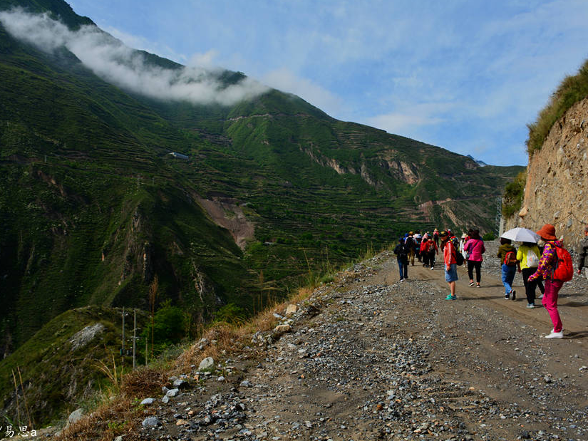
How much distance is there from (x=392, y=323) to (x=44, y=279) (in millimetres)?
82255

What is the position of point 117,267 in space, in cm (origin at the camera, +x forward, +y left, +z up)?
(7798, 3567, -959)

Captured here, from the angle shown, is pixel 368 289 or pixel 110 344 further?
pixel 110 344

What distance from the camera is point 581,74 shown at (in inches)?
727

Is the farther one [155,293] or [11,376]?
[11,376]

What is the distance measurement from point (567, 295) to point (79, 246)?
292 ft

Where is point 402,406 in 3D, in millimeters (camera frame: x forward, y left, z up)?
(4843, -1449, -2474)

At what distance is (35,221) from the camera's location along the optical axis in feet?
267

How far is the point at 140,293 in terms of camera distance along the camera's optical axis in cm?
7193

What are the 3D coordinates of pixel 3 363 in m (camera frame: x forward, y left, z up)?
(42.04, 31.08, -15.44)

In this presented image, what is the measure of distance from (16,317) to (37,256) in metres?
13.7

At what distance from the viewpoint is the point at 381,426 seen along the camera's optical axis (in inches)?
176

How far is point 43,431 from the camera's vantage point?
11.1 metres

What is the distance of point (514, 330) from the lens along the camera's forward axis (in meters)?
7.43

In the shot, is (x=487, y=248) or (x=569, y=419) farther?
(x=487, y=248)

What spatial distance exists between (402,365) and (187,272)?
258 ft

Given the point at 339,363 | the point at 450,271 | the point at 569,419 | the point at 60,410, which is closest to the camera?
the point at 569,419

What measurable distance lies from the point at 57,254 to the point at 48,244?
3039 millimetres

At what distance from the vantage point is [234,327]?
953 centimetres

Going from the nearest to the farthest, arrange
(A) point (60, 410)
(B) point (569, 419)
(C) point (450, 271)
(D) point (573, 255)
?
(B) point (569, 419) < (C) point (450, 271) < (D) point (573, 255) < (A) point (60, 410)

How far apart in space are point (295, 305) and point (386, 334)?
3.34 meters

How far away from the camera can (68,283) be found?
72.9 m

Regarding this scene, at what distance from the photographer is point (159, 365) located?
26.1ft
